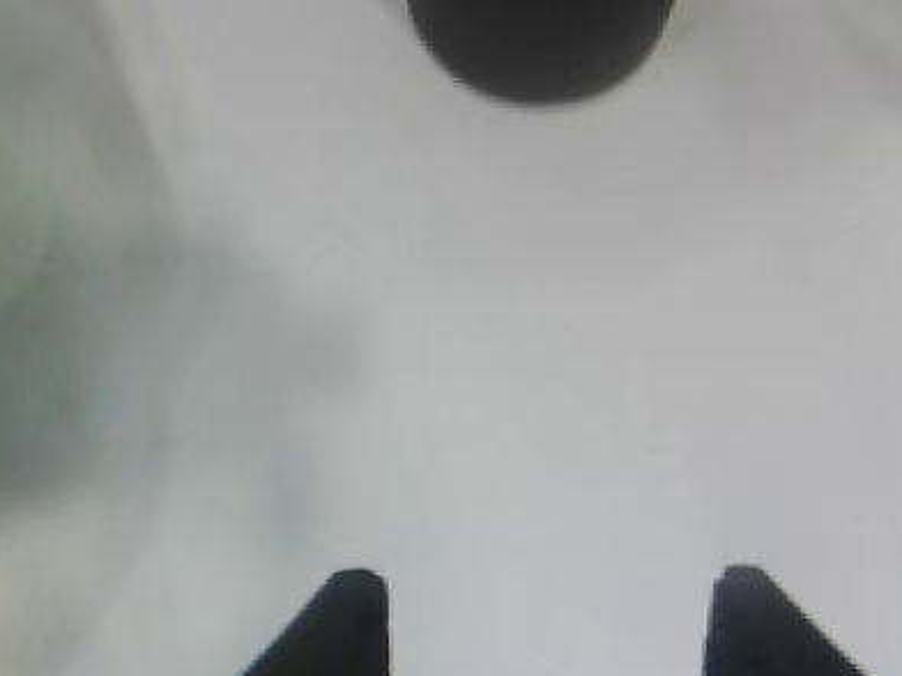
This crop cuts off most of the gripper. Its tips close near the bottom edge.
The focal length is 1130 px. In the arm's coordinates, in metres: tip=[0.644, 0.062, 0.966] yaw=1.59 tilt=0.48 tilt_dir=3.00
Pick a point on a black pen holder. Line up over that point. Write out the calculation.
Black pen holder: at (539, 12)
Going straight down, the gripper lands at: (479, 534)
Error right in the picture ≈ 0.010 m
Error up in the picture ≈ 0.130 m
Picture right, in the arm's axes = (cos(yaw), sin(yaw)) = (cos(1.59), sin(1.59)) = (-0.019, 1.000)
Picture up, in the arm's axes = (-sin(yaw), cos(yaw)) = (-1.000, -0.019)
Move = error right × picture right + error up × picture up = 0.010 × (-0.019, 1.000) + 0.130 × (-1.000, -0.019) = (-0.130, 0.008) m
Goal = tip + move = (0.644, 0.062) + (-0.130, 0.008) = (0.514, 0.070) m
Length of the move = √((-0.130)² + 0.008²) = 0.130 m
Lined up to begin with (within 0.02 m)? 0.130 ≥ 0.02, so no
